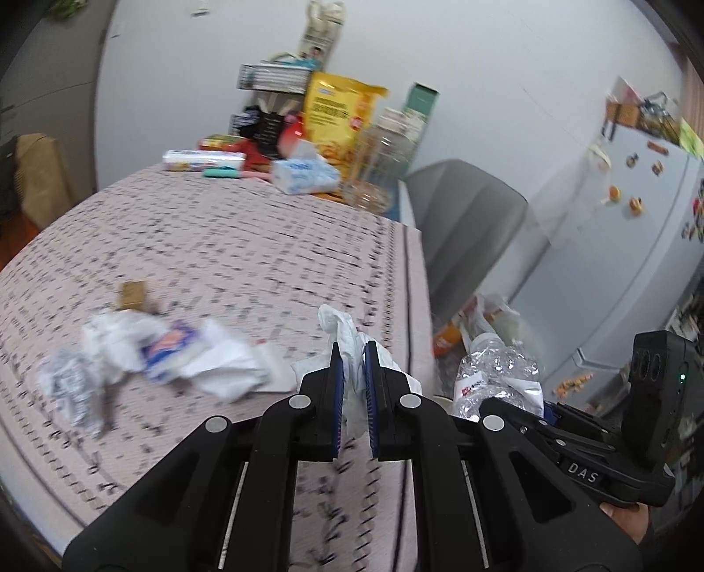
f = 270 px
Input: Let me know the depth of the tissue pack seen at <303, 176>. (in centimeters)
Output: 51.9
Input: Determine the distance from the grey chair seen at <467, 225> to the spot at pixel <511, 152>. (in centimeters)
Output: 40.5
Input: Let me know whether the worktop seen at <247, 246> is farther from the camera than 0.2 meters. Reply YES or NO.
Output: YES.
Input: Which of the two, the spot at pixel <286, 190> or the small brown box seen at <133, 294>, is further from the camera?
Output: spot at pixel <286, 190>
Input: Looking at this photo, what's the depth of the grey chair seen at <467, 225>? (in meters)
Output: 0.781
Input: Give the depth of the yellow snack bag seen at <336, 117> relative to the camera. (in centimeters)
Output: 61.3
